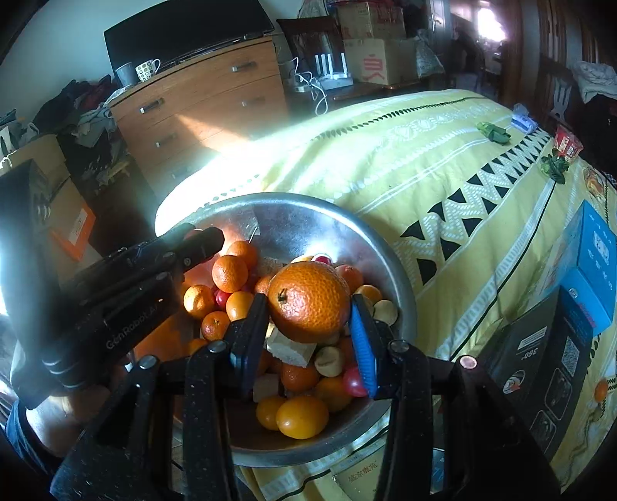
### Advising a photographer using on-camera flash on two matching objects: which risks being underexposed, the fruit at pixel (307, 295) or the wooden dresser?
the wooden dresser

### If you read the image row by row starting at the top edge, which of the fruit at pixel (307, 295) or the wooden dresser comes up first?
the wooden dresser

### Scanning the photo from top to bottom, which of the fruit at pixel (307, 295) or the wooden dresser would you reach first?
the wooden dresser

